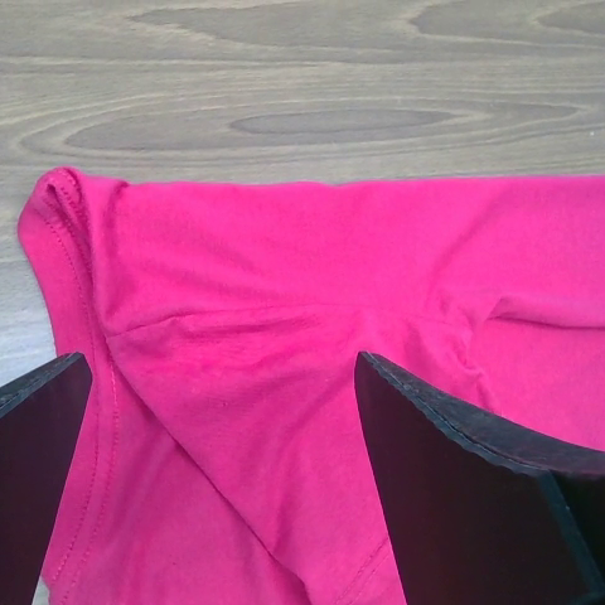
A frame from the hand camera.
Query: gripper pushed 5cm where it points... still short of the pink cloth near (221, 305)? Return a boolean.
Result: True
